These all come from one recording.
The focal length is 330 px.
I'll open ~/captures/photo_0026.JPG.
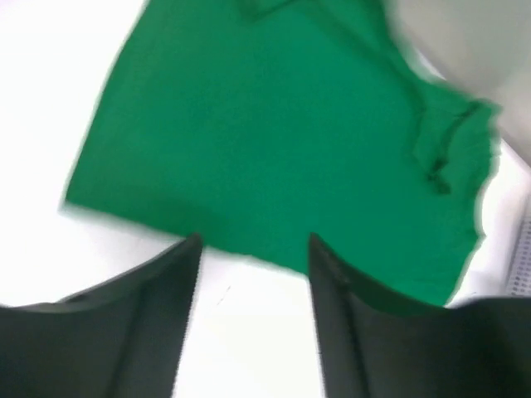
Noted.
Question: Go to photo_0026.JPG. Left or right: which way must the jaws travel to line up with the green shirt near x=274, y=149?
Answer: right

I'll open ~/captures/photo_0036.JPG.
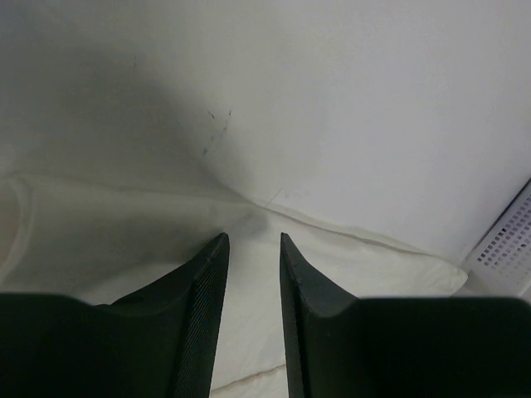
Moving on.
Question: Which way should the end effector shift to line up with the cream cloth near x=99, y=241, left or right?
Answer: left

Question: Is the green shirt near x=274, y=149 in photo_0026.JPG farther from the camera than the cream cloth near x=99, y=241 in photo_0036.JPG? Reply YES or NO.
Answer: YES

